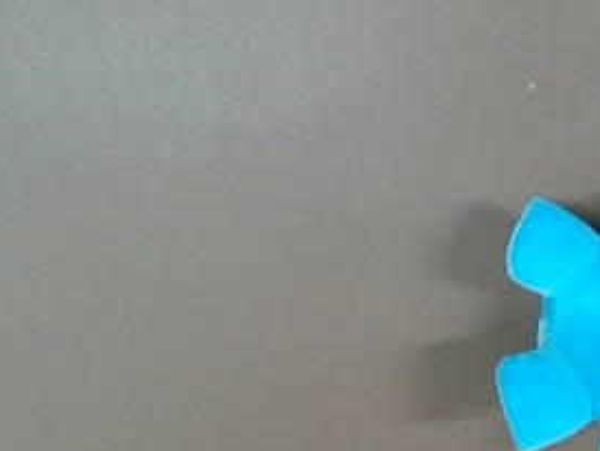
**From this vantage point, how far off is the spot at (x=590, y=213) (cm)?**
53.5

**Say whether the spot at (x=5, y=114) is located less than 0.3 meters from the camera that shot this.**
no

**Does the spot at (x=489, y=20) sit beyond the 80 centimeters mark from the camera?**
no

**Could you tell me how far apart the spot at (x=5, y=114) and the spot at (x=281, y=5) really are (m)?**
0.192

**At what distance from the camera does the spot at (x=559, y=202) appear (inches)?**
21.4

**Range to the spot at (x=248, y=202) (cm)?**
55.8

